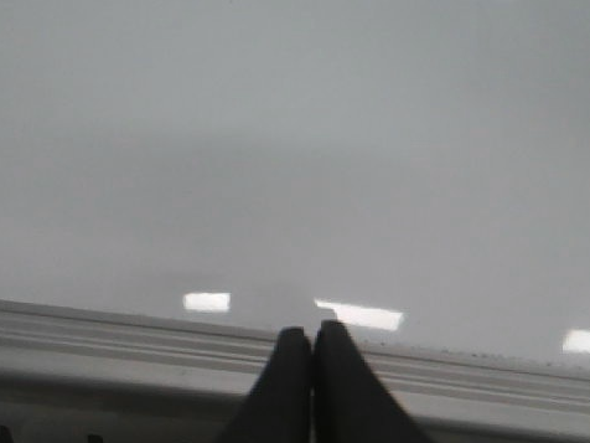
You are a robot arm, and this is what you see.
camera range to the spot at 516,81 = 18.6 cm
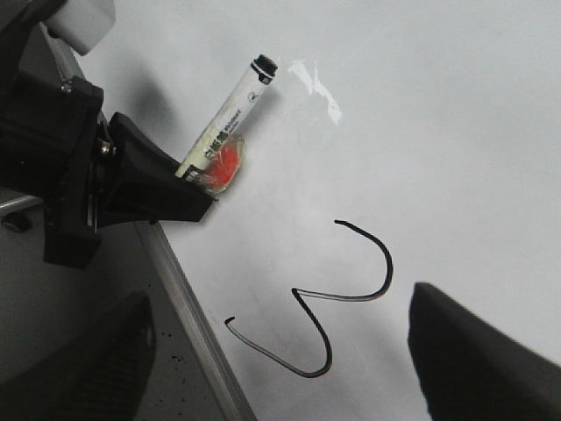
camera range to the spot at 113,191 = 25.5 cm
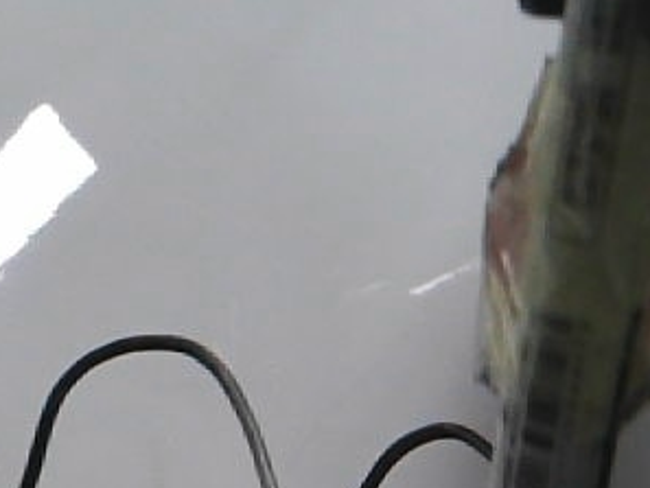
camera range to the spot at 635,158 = 11.4 cm
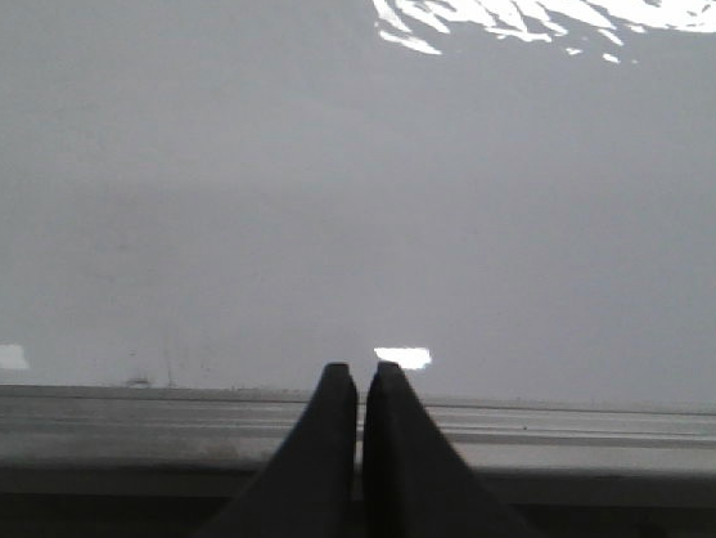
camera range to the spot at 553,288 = 18.3 cm
